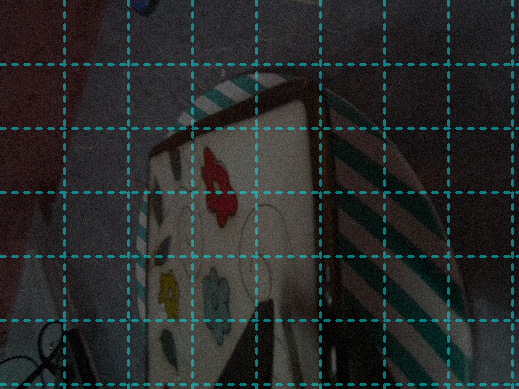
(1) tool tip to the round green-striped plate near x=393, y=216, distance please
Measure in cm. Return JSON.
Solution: {"estimate_cm": 5.9}
